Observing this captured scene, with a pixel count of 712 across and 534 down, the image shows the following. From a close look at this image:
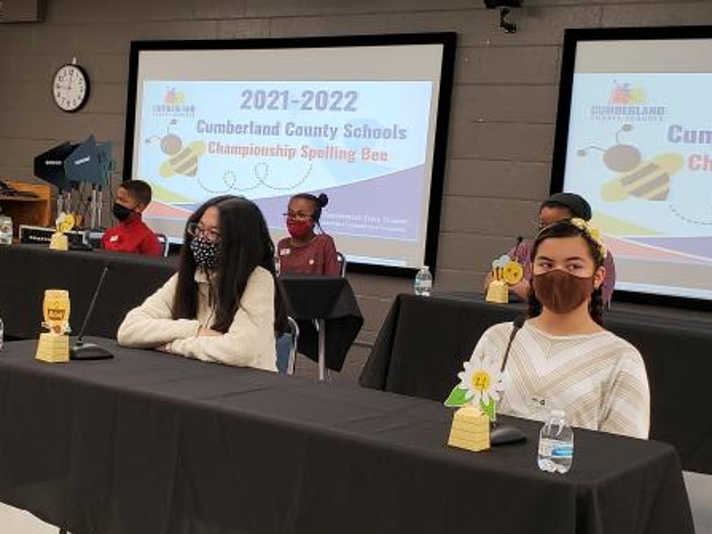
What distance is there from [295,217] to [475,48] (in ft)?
4.81

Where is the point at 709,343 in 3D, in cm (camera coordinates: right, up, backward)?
(122, -26, -411)

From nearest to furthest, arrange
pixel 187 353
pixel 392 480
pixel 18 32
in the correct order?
pixel 392 480, pixel 187 353, pixel 18 32

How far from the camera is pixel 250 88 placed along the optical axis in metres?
7.24

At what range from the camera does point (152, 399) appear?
2.44 meters

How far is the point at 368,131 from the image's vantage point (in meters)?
6.84

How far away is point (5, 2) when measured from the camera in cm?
802

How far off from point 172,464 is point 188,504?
9 centimetres

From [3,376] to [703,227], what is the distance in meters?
4.23

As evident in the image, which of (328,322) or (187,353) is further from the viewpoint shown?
(328,322)

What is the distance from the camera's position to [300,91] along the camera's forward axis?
7059 millimetres

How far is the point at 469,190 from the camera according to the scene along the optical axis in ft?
21.4

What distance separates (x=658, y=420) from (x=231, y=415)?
2282 millimetres

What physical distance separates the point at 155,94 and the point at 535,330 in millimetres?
5294

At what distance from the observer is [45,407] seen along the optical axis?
8.53ft

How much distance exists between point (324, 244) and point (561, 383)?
3.39m

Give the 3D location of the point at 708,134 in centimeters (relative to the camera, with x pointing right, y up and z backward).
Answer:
(177, 67, -596)

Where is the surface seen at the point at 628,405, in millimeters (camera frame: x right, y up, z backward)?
(586, -300, -2549)

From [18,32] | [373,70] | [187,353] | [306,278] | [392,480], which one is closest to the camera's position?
[392,480]

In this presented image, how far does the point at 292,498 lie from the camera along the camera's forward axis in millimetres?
2256

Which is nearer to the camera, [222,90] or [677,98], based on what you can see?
[677,98]

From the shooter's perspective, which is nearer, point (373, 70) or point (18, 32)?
point (373, 70)

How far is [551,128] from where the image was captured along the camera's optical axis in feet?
20.5
